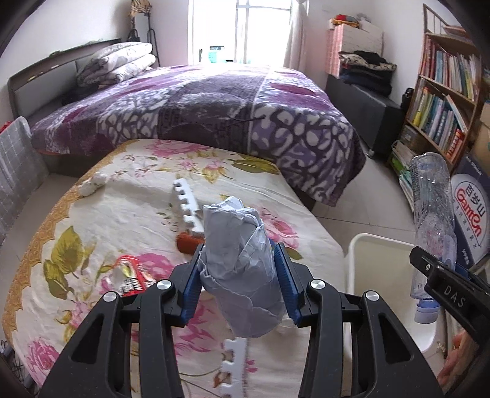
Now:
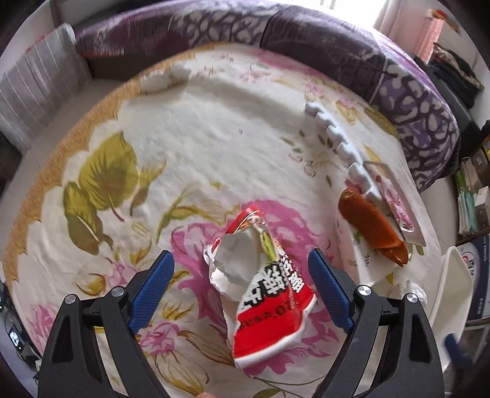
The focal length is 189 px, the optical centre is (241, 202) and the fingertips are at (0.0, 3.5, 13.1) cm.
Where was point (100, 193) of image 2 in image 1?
[64, 264]
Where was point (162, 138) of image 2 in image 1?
[93, 228]
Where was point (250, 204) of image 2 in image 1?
[137, 257]
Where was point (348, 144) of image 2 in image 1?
[190, 203]
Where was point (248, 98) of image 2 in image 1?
[139, 190]
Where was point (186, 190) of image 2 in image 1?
[106, 256]
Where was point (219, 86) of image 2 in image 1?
[123, 185]
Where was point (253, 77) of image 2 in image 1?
[143, 172]
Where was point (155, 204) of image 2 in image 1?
[93, 266]
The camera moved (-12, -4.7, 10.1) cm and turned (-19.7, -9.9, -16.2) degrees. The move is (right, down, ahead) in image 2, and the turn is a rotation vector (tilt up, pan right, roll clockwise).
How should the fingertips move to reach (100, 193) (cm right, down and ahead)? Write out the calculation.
Match in image 1: (64, 264)
Lens distortion: too large to triangulate
Estimated depth ≈ 16.2 cm
Right of the camera ≈ -15.2 cm
Down from the camera ≈ -1.0 cm
From the fingertips = (right, down, depth) - fingertips = (-15.2, -1.0, 16.2) - (0.0, 3.5, 13.1) = (-15.2, -4.5, 3.1) cm
Is that point where the fingertips would close? no
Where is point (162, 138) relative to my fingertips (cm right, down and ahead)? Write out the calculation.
Match in image 1: (93, 228)
Lens distortion: too large to triangulate
Estimated depth ≈ 19.1 cm
Right of the camera ≈ -8.8 cm
Down from the camera ≈ -7.2 cm
From the fingertips = (right, down, depth) - fingertips = (-8.8, -7.2, 19.1) - (0.0, 3.5, 13.1) = (-8.8, -10.7, 6.0) cm
Is that point where the fingertips would close? no
